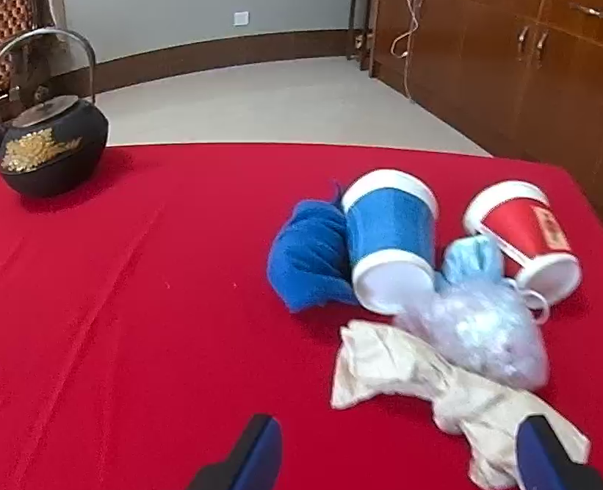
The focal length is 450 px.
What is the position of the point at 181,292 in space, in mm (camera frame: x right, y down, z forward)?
(-94, 34, 337)

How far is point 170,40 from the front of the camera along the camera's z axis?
2.426 m

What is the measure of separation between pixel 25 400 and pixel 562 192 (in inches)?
21.63

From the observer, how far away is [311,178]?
1.537 feet

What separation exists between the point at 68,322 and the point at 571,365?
1.219 feet

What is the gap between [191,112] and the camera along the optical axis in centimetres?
201.1

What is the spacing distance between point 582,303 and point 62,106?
57.2 cm

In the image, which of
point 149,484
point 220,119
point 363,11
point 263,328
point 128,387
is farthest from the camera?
point 363,11

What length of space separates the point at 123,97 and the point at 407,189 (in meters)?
2.428

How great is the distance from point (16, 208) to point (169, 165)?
0.203 m

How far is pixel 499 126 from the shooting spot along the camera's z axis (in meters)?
1.478

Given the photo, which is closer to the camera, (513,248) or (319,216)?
(513,248)

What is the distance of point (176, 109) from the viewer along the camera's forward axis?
206.6cm

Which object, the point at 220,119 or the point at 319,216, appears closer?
the point at 319,216

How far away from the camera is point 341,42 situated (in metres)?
2.734

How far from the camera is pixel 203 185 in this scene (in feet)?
1.545

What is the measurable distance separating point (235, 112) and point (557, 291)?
73.51 inches

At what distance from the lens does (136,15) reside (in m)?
2.268

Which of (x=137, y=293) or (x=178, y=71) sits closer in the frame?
(x=137, y=293)

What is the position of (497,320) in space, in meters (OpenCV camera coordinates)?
(0.110, 0.042, 0.234)

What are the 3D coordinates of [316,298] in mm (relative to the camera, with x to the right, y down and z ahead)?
(9, 33, 275)

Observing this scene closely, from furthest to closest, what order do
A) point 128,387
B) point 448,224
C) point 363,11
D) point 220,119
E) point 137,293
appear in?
point 363,11 → point 220,119 → point 448,224 → point 137,293 → point 128,387

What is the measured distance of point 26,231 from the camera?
1.400 ft
